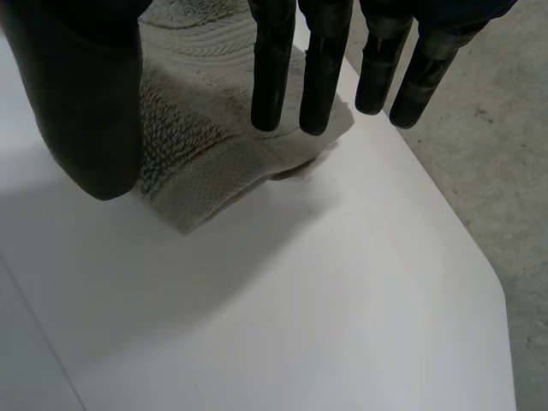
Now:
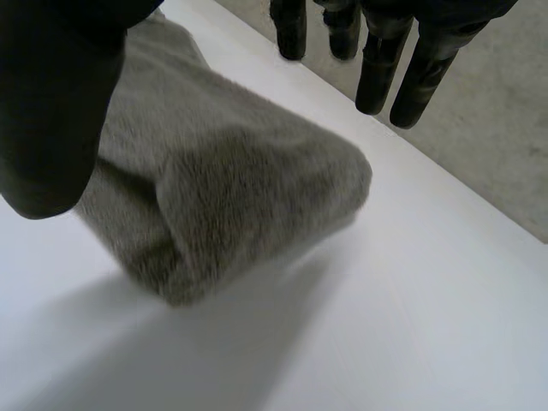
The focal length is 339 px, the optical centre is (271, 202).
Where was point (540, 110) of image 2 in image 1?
[501, 65]
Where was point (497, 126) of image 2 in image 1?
[452, 74]
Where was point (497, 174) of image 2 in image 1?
[435, 130]
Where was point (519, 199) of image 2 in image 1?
[448, 164]
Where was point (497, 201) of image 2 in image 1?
[426, 161]
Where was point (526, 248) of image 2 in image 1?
[436, 212]
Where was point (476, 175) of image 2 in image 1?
[415, 126]
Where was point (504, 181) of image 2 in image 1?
[440, 140]
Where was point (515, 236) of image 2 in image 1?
[431, 198]
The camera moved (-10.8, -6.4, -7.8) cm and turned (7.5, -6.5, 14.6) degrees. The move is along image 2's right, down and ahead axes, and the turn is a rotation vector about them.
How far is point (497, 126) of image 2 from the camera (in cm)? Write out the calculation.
In image 1: (452, 74)
Lens distortion: small
Corrected for the turn = (452, 74) rotated by (-7.5, 6.5, -14.6) degrees = (460, 70)
Disparity in y = 70 - 126 = -56 px
Pixels from centre = 70 - 202 = -132 px
Depth = (focal length * move down - pixels from centre * move ahead) / disparity = (339 * (-6.4) - (-132) * (-7.8)) / (-56) = (-2169.6 - 1029.6) / (-56) = -3199.2 / (-56) = 57.1 cm
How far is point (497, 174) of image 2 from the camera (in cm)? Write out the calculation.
In image 1: (435, 130)
Lens distortion: small
Corrected for the turn = (435, 130) rotated by (-7.5, 6.5, -14.6) degrees = (460, 127)
Disparity in y = 127 - 174 = -47 px
Pixels from centre = 127 - 202 = -75 px
Depth = (focal length * move down - pixels from centre * move ahead) / disparity = (339 * (-6.4) - (-75) * (-7.8)) / (-47) = (-2169.6 - 585) / (-47) = -2754.6 / (-47) = 58.6 cm
